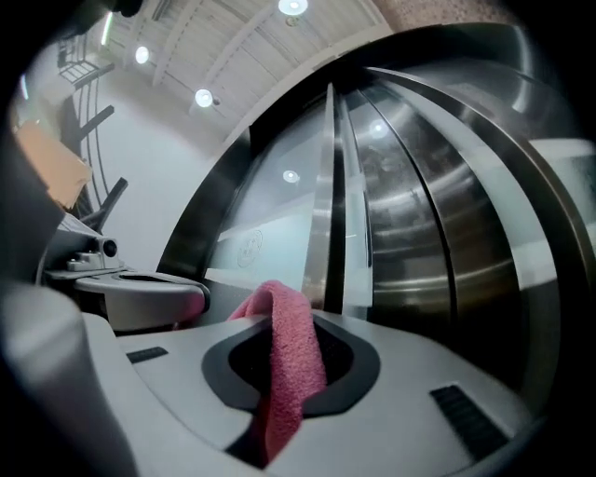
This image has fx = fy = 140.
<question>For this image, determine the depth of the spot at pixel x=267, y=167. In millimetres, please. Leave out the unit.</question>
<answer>730</answer>
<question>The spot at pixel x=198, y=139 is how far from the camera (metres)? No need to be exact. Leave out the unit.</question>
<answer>3.86</answer>
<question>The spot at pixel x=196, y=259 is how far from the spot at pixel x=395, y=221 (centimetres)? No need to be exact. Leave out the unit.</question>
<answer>88</answer>
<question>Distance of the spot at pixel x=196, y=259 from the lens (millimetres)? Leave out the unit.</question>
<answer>689</answer>
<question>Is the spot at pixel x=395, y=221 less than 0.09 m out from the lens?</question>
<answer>no</answer>
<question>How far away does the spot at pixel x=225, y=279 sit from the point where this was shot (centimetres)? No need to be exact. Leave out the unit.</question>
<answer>47</answer>
